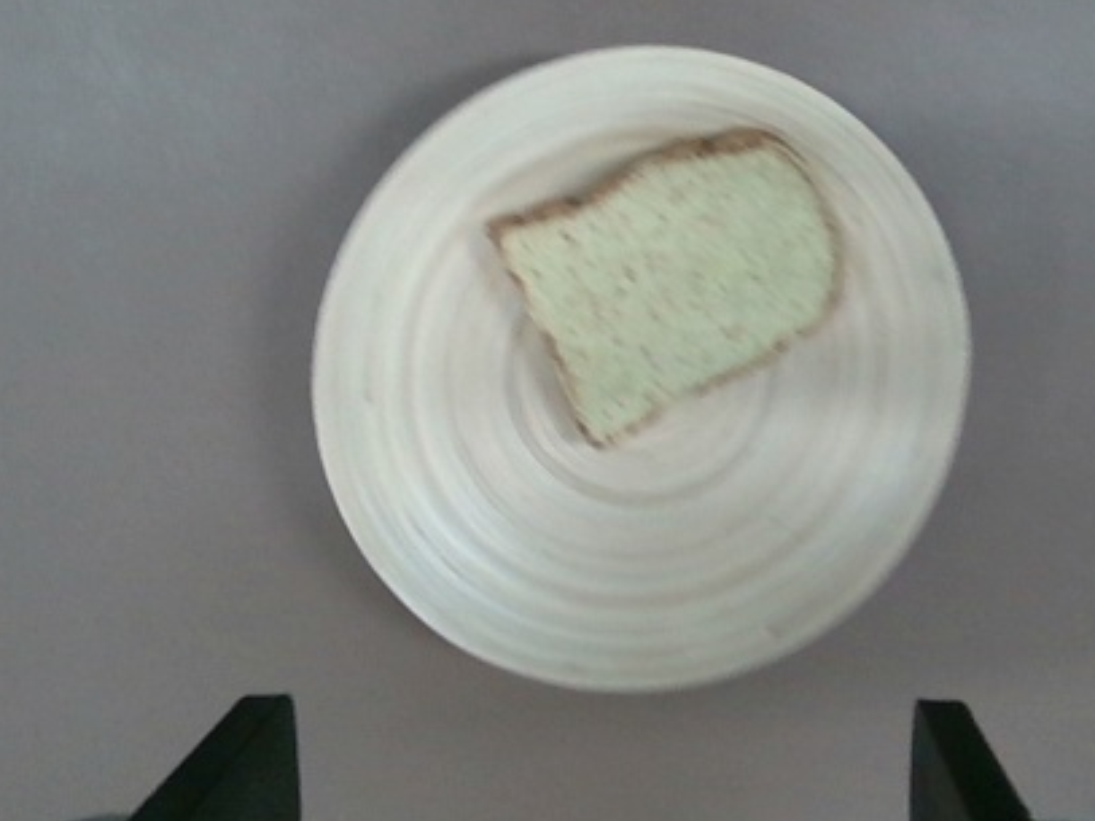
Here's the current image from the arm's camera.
Q: In this image, is the plate narrower than 10cm? (yes/no)
A: no
Q: The plate is how far from the camera? Reply in plain English.
A: Seen from the camera, the plate lies at a depth of 52.1cm.
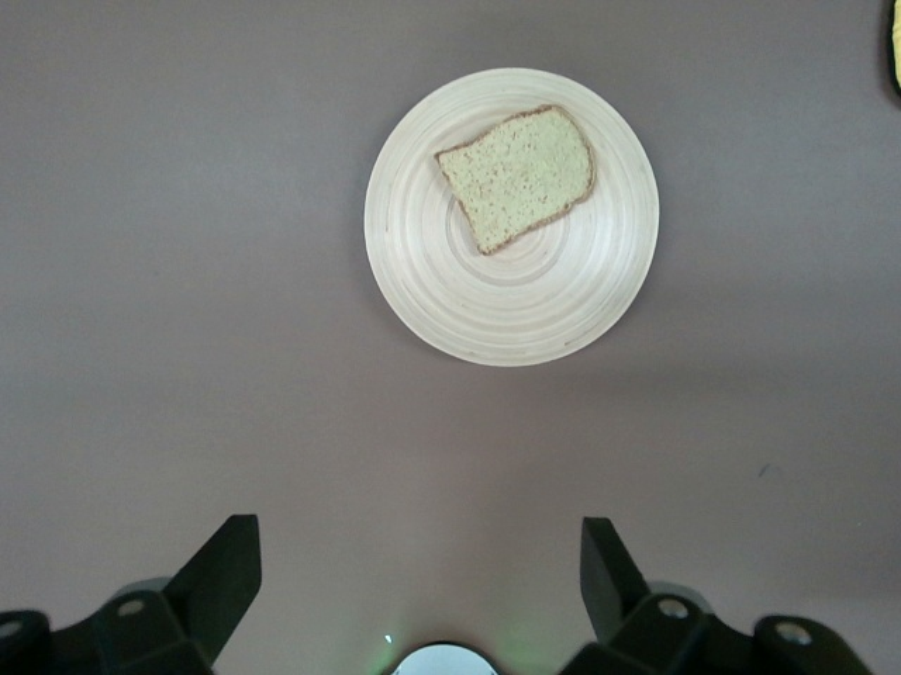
Q: The plate @ <530, 303> is how far from the camera? Reply in plain English.
A: Seen from the camera, the plate @ <530, 303> lies at a depth of 60.0cm.
